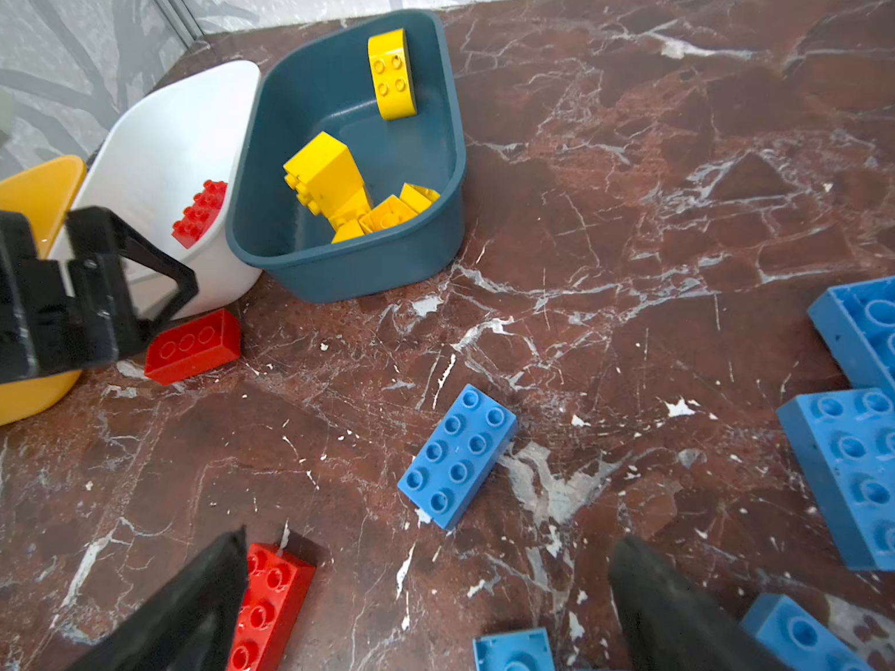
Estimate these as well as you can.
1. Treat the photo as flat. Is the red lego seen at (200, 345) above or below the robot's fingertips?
Above.
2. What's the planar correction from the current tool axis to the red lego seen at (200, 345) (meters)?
0.156 m to the left, 0.048 m down.
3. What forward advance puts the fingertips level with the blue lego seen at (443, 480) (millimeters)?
About 82 mm.
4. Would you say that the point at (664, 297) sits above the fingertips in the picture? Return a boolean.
True.
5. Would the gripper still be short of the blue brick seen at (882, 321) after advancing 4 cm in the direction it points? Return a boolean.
True
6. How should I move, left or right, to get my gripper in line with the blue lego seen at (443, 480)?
Right.
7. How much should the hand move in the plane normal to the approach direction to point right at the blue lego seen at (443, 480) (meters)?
0.012 m to the right, 0.064 m down.
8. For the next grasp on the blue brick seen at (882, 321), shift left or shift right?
Right.
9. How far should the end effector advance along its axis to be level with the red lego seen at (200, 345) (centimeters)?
About 18.6 cm.
